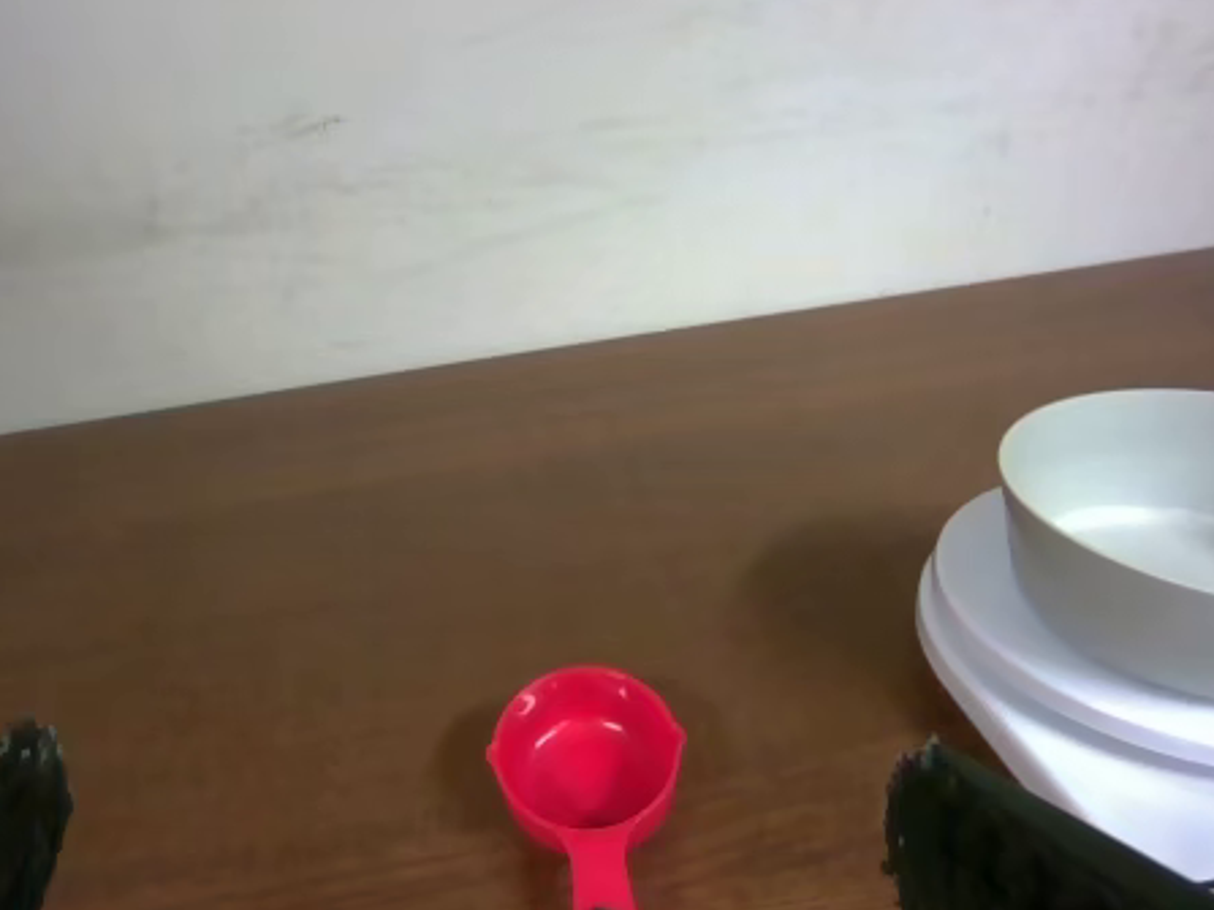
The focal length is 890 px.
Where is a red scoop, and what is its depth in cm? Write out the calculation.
Pixel: (585, 753)
Edges: (508, 799), (655, 826)
Size in pixels = sqrt((655 - 508)^2 + (826 - 799)^2) = 149 px
Physical size ≈ 4.8 cm
Distance = focal length * physical size / size in pixels = 890 * 4.8 / 149 = 28.7 cm
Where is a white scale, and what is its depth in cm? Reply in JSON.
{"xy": [1212, 783], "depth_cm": 24.3}
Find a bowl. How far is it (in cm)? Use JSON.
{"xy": [1182, 490], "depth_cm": 31.2}
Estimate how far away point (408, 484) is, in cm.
48.5
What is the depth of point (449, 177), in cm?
56.7
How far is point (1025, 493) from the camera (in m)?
0.300
